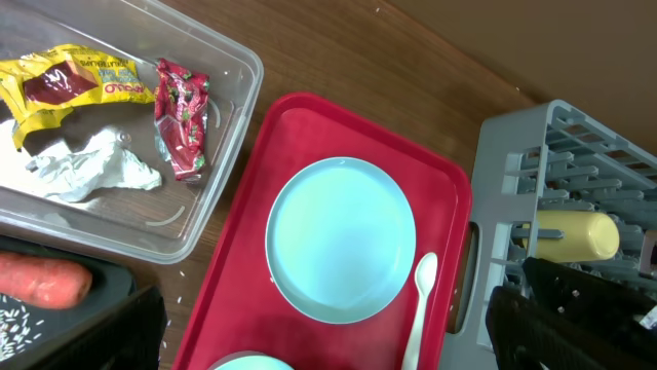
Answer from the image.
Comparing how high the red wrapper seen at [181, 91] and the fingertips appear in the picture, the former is higher.
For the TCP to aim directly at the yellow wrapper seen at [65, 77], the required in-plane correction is 8.5 inches to the left and 1.3 inches up.
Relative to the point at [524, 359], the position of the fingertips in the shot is higher.
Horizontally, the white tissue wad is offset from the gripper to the left.
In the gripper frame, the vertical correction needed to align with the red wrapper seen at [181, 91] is 0.4 inches up.
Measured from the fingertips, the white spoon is 14.0 inches away.
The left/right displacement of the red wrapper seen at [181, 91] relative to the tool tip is 5.8 inches to the left.
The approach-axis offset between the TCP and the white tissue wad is 7.8 inches.
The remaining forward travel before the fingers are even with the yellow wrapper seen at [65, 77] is 8.2 inches.
